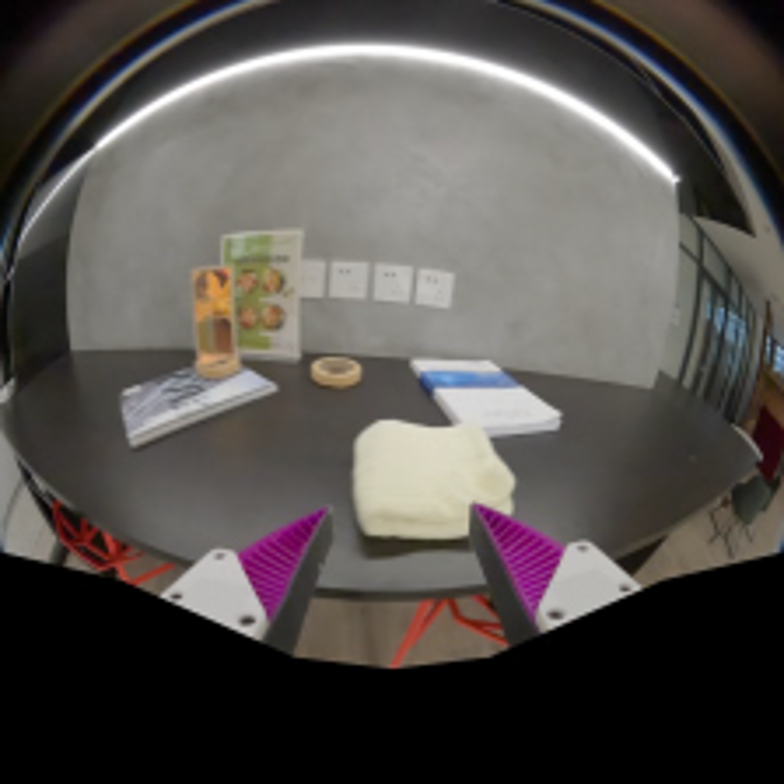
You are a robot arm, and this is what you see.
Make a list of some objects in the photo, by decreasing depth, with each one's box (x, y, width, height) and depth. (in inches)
- white wall socket: [416, 270, 39, 38], 27.8 in
- white wall socket: [374, 262, 39, 42], 27.3 in
- white wall socket: [329, 262, 39, 39], 27.0 in
- white wall socket: [301, 259, 25, 39], 26.5 in
- red metal chair: [392, 595, 116, 73], 25.3 in
- tan tape roll: [312, 357, 48, 31], 25.1 in
- green and white box: [220, 231, 84, 129], 24.0 in
- blue and white book: [413, 360, 151, 78], 23.2 in
- tan tape roll: [196, 357, 46, 21], 22.0 in
- gray magazine: [119, 368, 157, 80], 16.8 in
- cream folded towel: [354, 420, 160, 119], 12.3 in

